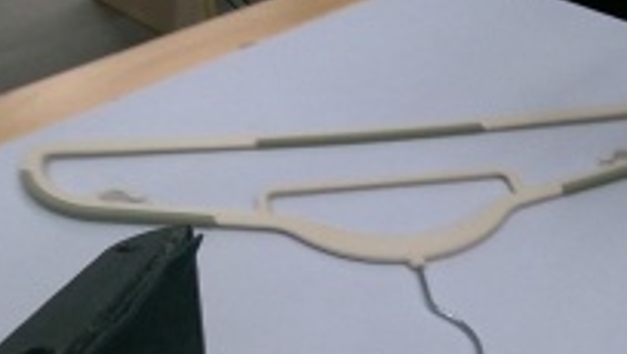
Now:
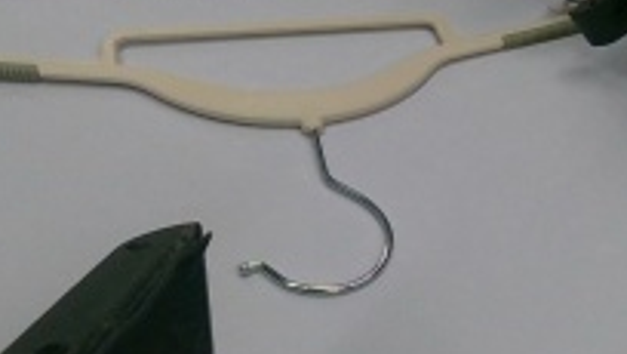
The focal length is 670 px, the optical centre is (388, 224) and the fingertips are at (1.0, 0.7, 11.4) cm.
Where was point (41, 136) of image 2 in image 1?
[221, 271]
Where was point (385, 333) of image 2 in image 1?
out of view
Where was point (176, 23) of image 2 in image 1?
[309, 177]
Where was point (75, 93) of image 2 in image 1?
[240, 237]
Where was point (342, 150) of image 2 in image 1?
[443, 282]
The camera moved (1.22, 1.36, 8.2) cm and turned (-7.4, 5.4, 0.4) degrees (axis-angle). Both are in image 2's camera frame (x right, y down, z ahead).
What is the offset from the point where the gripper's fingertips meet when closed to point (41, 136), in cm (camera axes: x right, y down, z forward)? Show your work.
Same point in image 1: (221, 271)
Lens distortion: small
Corrected for the turn = (221, 271) rotated by (7.4, -5.4, -0.4) degrees = (152, 186)
Shift in x = 152 - 41 = 111 px
Pixels from centre = 152 - 388 = -236 px
Depth = (focal length · move right - pixels from centre · move ahead) / shift = (670 · 1.22 - (-236) · 8.2) / 111 = (817.4 - (-1935.2)) / 111 = 2752.6 / 111 = 24.8 cm
Right of the camera = (x - centre x) · depth / focal length = (41 - 388) · 24.8 / 670 = -12.8 cm
Down from the camera = (y - centre y) · depth / focal length = (136 - 224) · 24.8 / 670 = -3.3 cm
From the fingertips = (right, down, depth) - fingertips = (-12.8, -3.3, 24.8) - (1.0, 0.7, 11.4) = (-13.8, -4.0, 13.4) cm
Between the fingers? no
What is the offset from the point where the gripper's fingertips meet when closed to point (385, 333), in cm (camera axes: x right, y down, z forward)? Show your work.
Same point in image 1: out of view, so can't triangulate
Depth ≈ 20.2 cm
Right of the camera = (x - centre x) · depth / focal length = (385 - 388) · 20.2 / 670 = -0.1 cm
Down from the camera = (y - centre y) · depth / focal length = (333 - 224) · 20.2 / 670 = 3.3 cm
From the fingertips = (right, down, depth) - fingertips = (-0.1, 3.3, 20.2) - (1.0, 0.7, 11.4) = (-1.1, 2.6, 8.8) cm
Between the fingers? no
